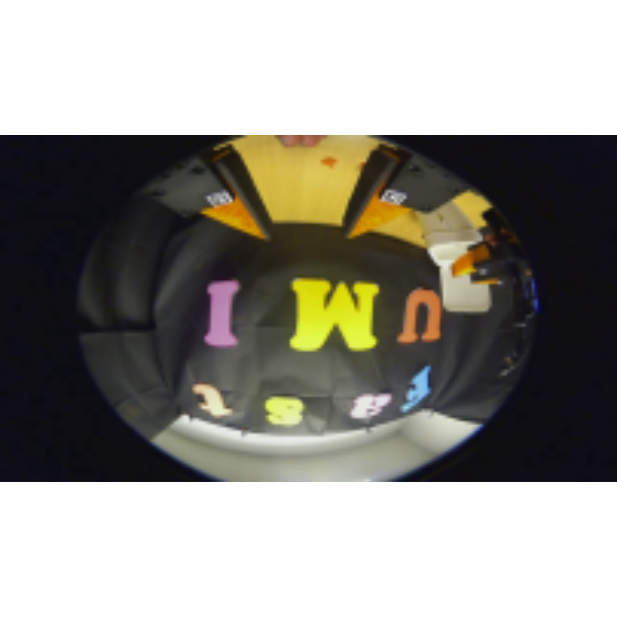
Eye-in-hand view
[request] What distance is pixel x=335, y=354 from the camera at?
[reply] ~602mm
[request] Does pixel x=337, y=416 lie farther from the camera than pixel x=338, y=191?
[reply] yes
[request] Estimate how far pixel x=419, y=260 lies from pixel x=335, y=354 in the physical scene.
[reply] ~681mm
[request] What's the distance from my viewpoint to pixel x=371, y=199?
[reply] ~72mm
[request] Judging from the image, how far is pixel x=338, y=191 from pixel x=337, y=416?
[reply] ~1222mm
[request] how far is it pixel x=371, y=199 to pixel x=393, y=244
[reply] ~744mm
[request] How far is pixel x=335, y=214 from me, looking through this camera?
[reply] ~582mm
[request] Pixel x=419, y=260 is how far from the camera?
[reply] ~620mm
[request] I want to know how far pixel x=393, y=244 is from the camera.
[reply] ~644mm
